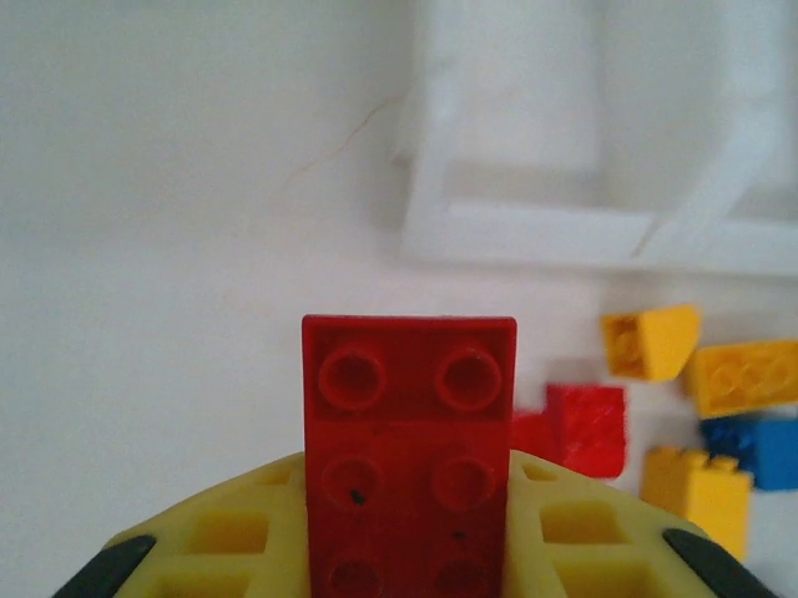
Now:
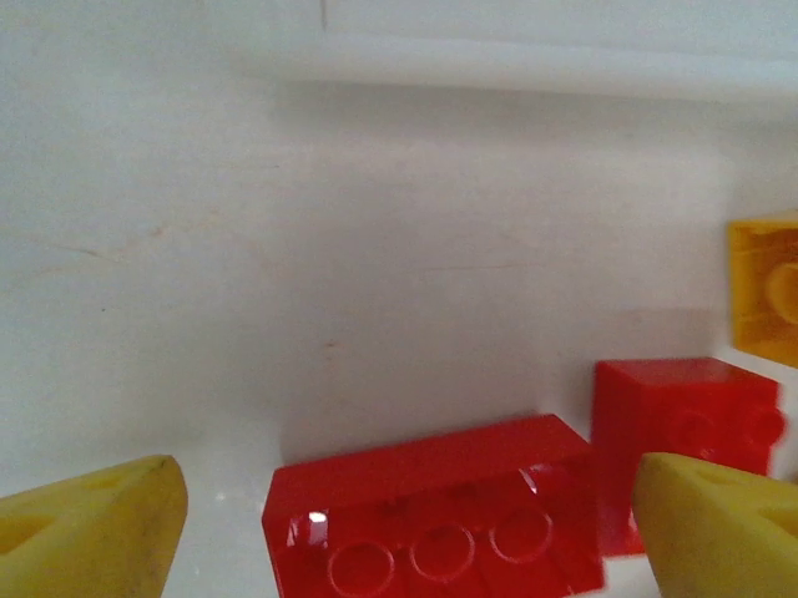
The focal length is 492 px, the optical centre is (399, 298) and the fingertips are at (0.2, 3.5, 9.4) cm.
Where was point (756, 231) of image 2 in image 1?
[613, 319]
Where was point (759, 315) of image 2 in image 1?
[618, 359]
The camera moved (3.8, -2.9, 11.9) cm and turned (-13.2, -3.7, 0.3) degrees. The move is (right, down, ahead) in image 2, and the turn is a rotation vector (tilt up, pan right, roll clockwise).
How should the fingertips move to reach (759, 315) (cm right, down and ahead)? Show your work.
In image 1: (618, 359)
Lens distortion: small
With the camera's turn undone = (618, 359) rotated by (13.2, 3.7, -0.3) degrees = (657, 244)
Parallax in x = 657 - 759 = -102 px
Pixels from centre = 657 - 399 = 258 px
Depth = (focal length * move right - pixels from centre * move ahead) / parallax = (492 * 3.8 - 258 * 11.9) / (-102) = (1869.6 - 3070.2) / (-102) = -1200.6 / (-102) = 11.8 cm
Right of the camera ~ 8.8 cm
Down from the camera ~ 0.4 cm
Offset = (right, down, depth) - fingertips = (8.8, 0.4, 11.8) - (0.2, 3.5, 9.4) = (8.6, -3.1, 2.4) cm
Is that point where the fingertips would close? no
